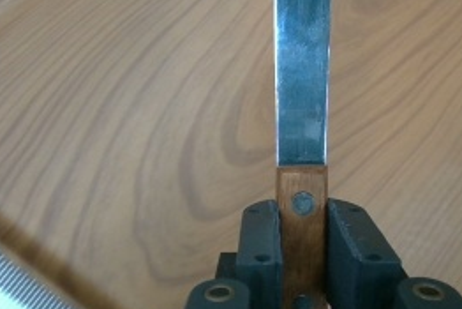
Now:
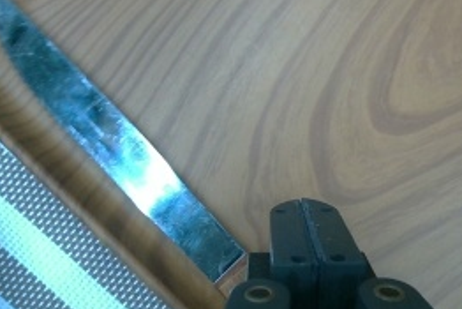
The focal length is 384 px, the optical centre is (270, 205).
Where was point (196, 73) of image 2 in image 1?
[88, 133]
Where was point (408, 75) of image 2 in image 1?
[248, 122]
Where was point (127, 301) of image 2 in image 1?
out of view
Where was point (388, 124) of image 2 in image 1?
[237, 159]
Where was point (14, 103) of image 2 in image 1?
out of view
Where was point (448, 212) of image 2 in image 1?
hidden
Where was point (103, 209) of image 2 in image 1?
[18, 242]
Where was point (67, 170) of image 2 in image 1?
out of view
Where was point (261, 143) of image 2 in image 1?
[142, 181]
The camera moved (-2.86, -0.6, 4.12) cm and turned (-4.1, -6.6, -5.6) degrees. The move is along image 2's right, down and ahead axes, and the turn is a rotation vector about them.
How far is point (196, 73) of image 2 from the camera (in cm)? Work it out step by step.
In image 1: (88, 133)
Lens distortion: small
Corrected for the turn = (88, 133) rotated by (4.1, 6.6, 5.6) degrees = (146, 93)
Disparity in x = 146 − 196 = -50 px
Pixels from centre = 146 − 270 = -124 px
Depth = (focal length × move right − pixels from centre × move ahead) / disparity = (384 × (-2.86) − (-124) × 4.12) / (-50) = (-1098.24 − (-510.88)) / (-50) = -587.36 / (-50) = 11.7 cm
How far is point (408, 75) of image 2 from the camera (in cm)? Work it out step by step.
In image 1: (248, 122)
Lens distortion: small
Corrected for the turn = (248, 122) rotated by (4.1, 6.6, 5.6) degrees = (302, 93)
Disparity in x = 302 − 408 = -106 px
Pixels from centre = 302 − 270 = 32 px
Depth = (focal length × move right − pixels from centre × move ahead) / disparity = (384 × (-2.86) − 32 × 4.12) / (-106) = (-1098.24 − 131.84) / (-106) = -1230.08 / (-106) = 11.6 cm
